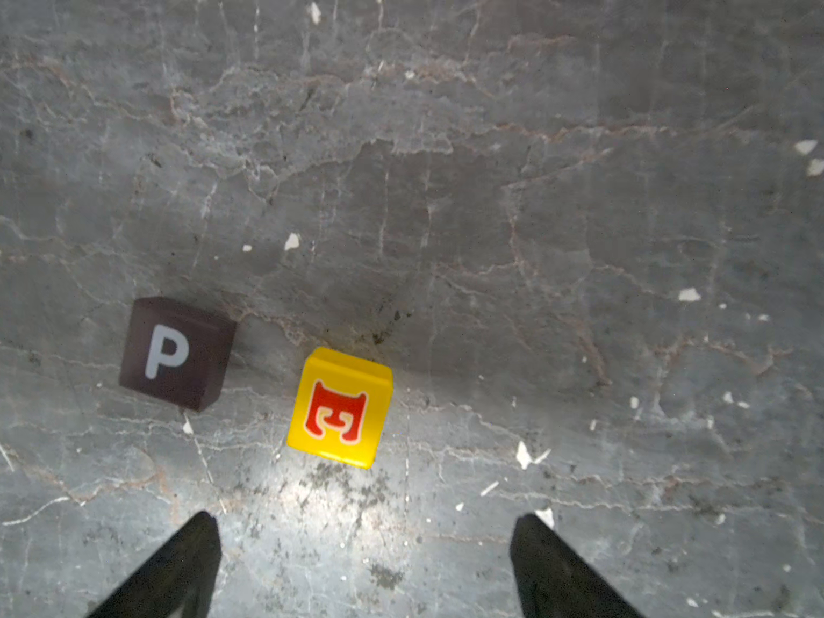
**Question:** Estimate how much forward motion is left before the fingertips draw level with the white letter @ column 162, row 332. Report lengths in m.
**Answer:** 0.042

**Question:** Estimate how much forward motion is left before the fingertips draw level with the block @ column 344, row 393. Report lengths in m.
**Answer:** 0.030

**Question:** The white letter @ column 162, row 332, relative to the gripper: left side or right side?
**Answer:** left

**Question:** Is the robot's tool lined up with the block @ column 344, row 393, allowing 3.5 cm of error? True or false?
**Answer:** true

